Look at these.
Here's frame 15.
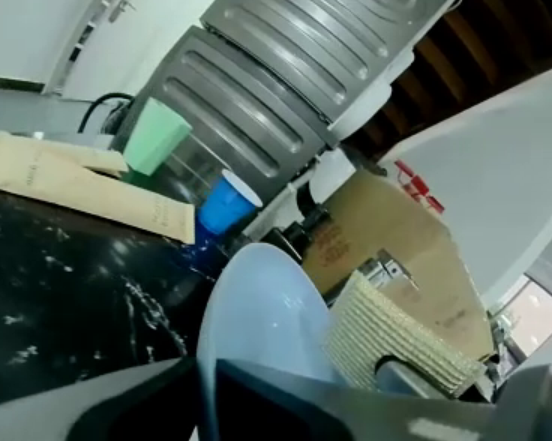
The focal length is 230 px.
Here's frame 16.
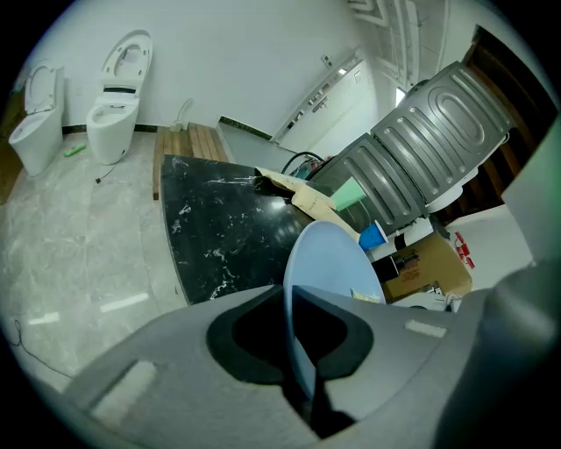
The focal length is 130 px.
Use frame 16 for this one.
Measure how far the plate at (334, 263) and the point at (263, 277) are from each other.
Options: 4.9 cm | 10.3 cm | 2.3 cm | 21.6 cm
10.3 cm
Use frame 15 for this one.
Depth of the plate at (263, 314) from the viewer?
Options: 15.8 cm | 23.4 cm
15.8 cm
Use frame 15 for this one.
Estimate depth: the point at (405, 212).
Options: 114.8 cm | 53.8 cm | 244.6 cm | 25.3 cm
53.8 cm
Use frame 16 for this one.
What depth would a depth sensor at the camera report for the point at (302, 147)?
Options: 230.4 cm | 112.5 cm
230.4 cm
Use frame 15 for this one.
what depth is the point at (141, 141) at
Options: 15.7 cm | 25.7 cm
25.7 cm
